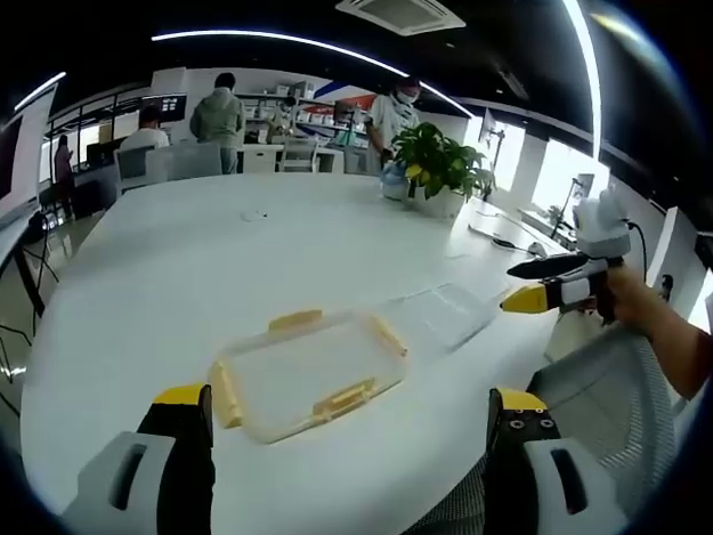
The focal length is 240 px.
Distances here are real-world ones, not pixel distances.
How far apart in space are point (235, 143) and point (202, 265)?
8.268 feet

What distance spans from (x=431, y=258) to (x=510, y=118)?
565.8 centimetres

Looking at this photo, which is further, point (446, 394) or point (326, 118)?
point (326, 118)

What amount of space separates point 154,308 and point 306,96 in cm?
568.5

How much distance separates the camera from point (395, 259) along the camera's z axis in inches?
18.41

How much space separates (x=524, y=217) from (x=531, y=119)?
272.2 centimetres

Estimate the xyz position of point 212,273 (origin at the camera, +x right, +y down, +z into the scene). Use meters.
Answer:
(-0.216, 0.007, 0.318)

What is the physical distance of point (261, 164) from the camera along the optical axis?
2.910m

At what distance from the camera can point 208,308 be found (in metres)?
0.257

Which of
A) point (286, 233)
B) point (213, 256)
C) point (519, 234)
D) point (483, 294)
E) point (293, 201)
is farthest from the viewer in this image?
point (519, 234)

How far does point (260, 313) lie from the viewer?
274mm

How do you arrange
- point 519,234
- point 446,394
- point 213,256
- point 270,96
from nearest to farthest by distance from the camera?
point 446,394 → point 213,256 → point 519,234 → point 270,96

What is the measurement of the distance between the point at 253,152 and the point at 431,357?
3.317m

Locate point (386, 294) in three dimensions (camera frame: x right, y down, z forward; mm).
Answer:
(44, 41, 359)

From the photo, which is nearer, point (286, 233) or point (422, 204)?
point (286, 233)

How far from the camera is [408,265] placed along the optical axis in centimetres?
45.9

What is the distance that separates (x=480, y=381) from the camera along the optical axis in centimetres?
23.8

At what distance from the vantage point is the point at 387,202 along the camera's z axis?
0.866 m

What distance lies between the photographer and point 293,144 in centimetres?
310.1

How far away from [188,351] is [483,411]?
0.322 metres

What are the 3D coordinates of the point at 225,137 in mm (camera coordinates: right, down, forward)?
(-1385, -1401, 2019)

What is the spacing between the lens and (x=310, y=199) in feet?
2.406

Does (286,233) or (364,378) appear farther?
(286,233)
